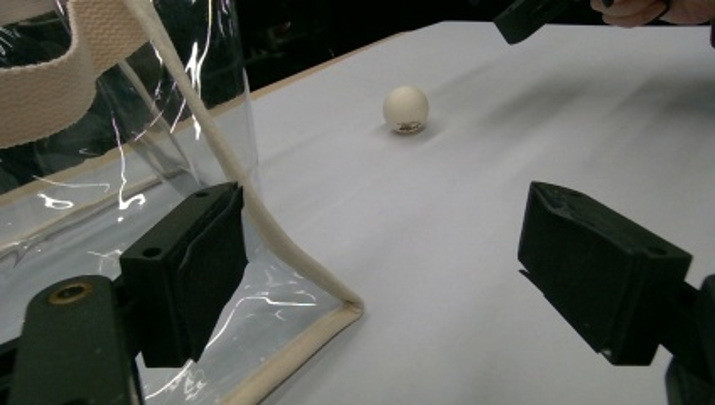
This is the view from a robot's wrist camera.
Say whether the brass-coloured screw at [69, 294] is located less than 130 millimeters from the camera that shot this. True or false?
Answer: true
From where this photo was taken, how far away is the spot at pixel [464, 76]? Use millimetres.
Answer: 432
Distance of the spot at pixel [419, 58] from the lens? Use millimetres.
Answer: 517
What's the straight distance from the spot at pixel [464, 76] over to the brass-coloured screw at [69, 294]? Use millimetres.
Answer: 441
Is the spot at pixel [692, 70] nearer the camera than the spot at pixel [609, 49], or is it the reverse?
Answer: spot at pixel [692, 70]
